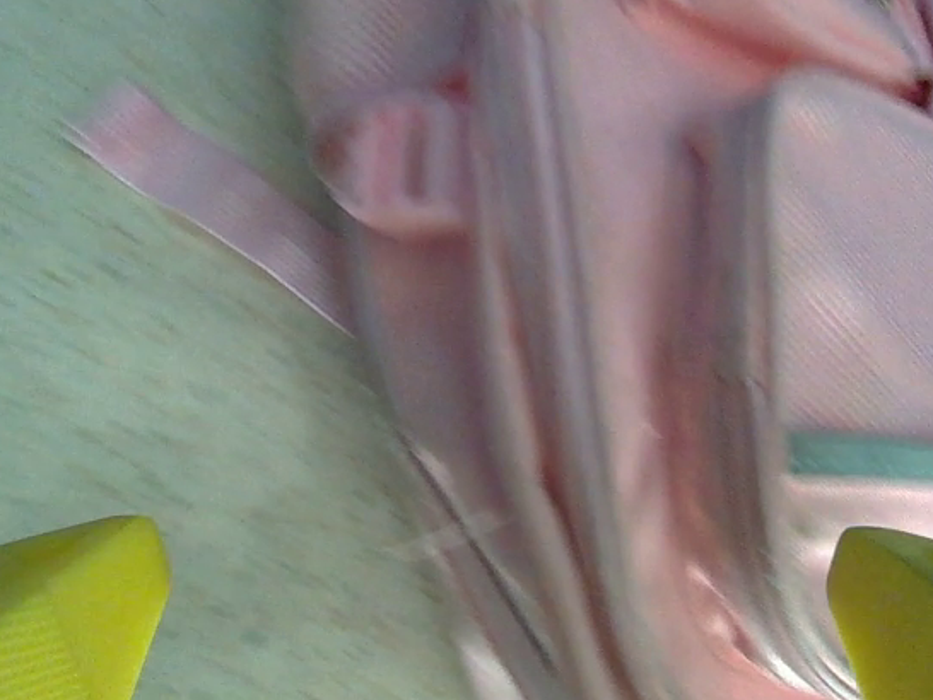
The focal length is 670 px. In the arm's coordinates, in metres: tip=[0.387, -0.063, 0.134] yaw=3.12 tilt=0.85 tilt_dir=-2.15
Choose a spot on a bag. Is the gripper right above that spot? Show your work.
Bag: pixel (624, 251)
Where the gripper would land: (281, 509)
Gap right in the image ≈ 0.045 m
Gap up in the image ≈ 0.059 m
Image right, in the arm's axes = (cos(yaw), sin(yaw)) = (cos(3.12), sin(3.12)) = (-1.000, 0.022)
Image up, in the arm's axes = (-sin(yaw), cos(yaw)) = (-0.022, -1.000)
Move = gap right × image right + gap up × image up = 0.045 × (-1.000, 0.022) + 0.059 × (-0.022, -1.000) = (-0.046, -0.058) m
New position = tip + move = (0.387, -0.063) + (-0.046, -0.058) = (0.341, -0.121) m
Distance to move = √((-0.046)² + (-0.058)²) = 0.074 m
Lined up (within 0.02 m)? 0.074 ≥ 0.02, so no
